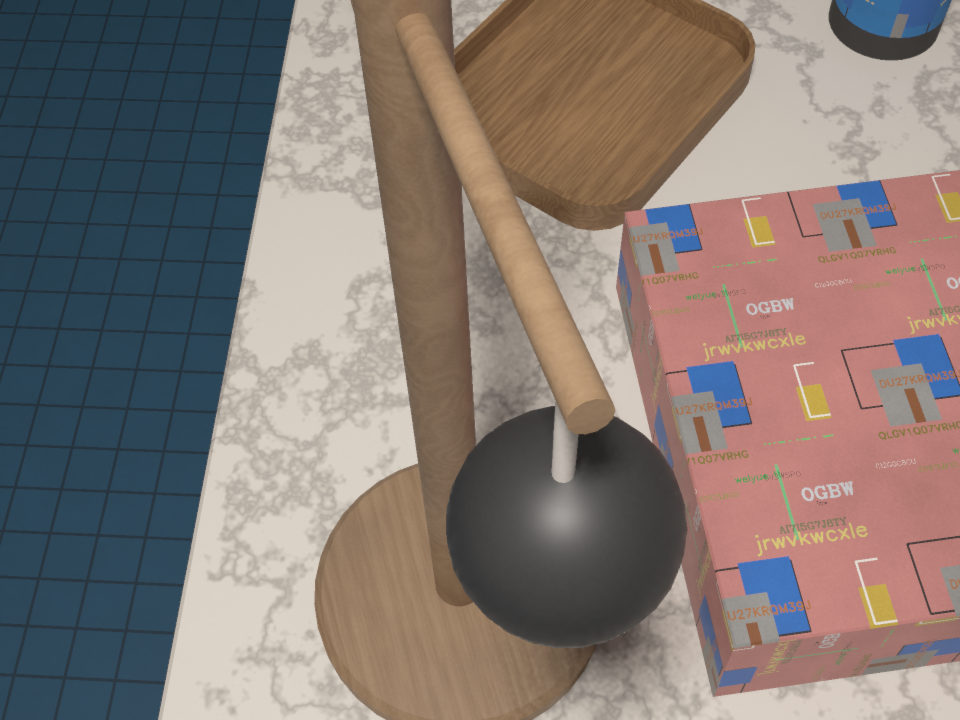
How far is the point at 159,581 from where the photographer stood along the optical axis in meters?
1.17

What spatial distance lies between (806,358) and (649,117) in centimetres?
17.8

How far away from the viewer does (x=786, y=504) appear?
44.0 centimetres

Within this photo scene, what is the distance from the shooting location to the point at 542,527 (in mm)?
193

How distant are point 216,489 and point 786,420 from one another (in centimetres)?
22.2

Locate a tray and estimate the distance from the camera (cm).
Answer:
[600,96], 60.9 cm

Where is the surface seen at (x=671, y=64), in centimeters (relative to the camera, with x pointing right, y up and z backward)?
(9.3, 14.3, -61.9)

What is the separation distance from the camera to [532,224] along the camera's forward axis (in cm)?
57.4

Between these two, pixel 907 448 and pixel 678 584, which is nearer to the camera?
pixel 907 448

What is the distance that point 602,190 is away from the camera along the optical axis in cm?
57.9

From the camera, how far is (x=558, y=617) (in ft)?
0.65

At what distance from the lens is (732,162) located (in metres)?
0.59

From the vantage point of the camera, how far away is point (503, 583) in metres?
0.20

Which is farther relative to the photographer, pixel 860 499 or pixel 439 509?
pixel 860 499

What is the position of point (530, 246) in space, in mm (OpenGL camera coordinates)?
(7, 16, -183)

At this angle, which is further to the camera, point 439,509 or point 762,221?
point 762,221

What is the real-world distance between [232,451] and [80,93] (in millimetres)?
1094

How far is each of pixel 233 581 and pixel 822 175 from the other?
31.7cm
